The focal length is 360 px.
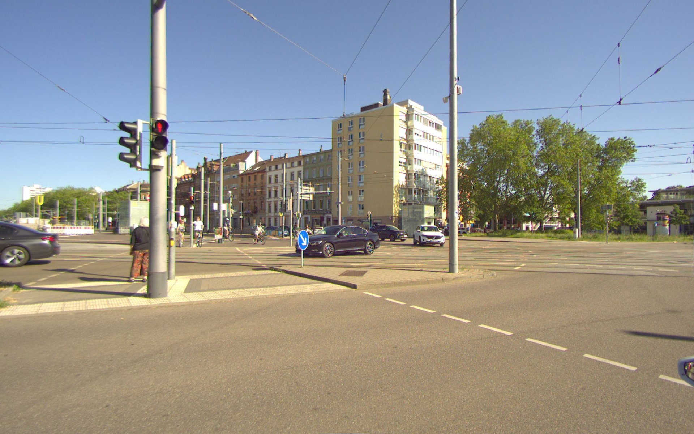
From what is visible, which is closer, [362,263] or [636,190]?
[362,263]

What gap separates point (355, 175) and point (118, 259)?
58.3 meters

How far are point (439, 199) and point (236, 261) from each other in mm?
65959

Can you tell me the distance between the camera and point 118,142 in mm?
6404

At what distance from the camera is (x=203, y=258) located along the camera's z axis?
45.6ft

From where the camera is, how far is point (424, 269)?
10.2m

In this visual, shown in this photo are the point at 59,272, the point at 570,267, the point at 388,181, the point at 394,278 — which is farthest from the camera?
the point at 388,181

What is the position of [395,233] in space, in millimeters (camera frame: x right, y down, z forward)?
(4613, 1286, 35667)

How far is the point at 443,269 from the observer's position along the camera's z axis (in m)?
10.2

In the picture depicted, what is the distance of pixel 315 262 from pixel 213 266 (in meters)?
3.43

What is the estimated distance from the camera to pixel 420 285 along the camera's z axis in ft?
27.1

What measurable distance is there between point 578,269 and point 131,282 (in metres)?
12.9

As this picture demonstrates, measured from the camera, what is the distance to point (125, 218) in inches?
1841

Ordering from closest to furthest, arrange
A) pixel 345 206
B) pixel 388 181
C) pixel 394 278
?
pixel 394 278, pixel 388 181, pixel 345 206

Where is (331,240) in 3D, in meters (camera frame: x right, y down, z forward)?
(-0.81, 0.92, 16.36)

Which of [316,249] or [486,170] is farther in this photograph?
[486,170]

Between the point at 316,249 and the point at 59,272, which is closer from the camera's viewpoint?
the point at 59,272

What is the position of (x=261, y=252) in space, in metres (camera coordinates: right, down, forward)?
(-4.15, 1.51, 16.73)

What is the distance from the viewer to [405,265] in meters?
11.9

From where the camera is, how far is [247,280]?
8.51 metres

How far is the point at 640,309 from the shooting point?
254 inches

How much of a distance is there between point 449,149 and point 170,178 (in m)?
7.58

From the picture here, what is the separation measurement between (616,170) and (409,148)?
129 feet
